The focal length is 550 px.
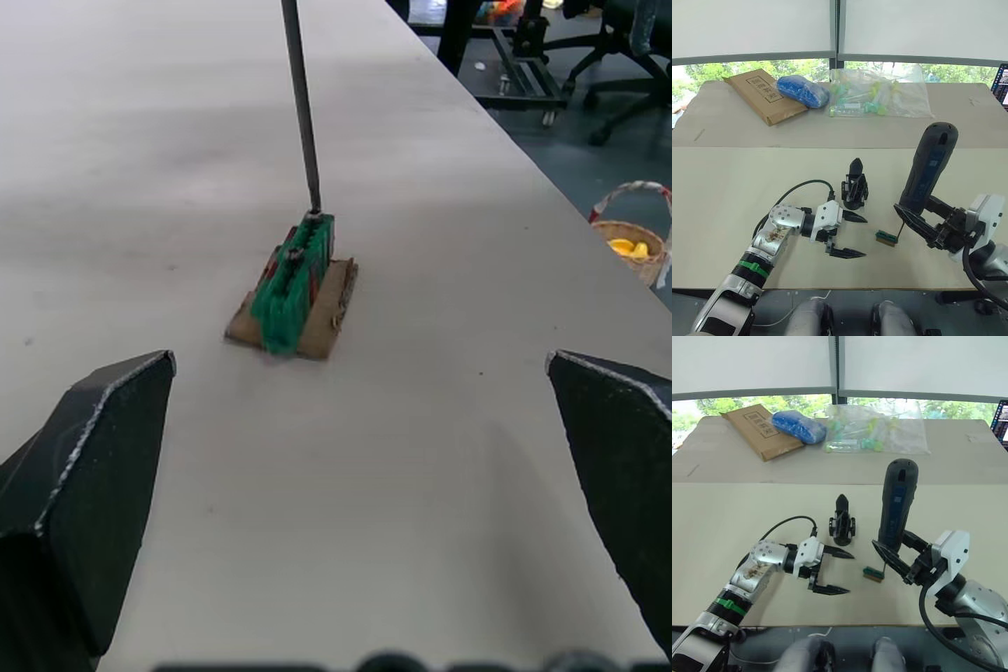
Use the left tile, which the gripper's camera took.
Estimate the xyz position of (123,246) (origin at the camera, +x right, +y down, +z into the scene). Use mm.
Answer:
(-67, -28, 171)

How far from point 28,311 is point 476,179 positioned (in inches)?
6.22

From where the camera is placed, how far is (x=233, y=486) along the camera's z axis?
11.0 cm

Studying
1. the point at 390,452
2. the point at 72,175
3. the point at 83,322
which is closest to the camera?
the point at 390,452

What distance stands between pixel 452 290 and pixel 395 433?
5.4 centimetres

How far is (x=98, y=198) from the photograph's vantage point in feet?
0.632

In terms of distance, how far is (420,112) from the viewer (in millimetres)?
254

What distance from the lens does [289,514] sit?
10.6 cm

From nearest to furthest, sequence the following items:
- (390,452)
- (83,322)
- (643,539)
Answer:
(643,539) → (390,452) → (83,322)

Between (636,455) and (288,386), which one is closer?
(636,455)

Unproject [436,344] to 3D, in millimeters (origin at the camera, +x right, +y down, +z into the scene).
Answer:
(25, 2, 142)

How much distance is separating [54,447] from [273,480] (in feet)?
0.178

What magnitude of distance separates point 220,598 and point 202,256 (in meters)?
0.104

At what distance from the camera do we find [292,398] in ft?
0.421

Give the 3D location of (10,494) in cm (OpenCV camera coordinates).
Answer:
(-3.6, 1.7, 5.9)

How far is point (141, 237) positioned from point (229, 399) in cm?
7.7

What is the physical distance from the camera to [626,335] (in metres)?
0.144

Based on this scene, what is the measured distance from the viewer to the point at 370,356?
139 millimetres

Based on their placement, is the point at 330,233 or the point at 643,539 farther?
the point at 330,233

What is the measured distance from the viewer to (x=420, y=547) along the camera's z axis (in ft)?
0.336

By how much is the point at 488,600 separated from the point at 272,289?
81mm

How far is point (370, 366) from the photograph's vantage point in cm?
13.7

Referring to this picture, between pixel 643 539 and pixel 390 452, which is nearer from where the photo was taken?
pixel 643 539
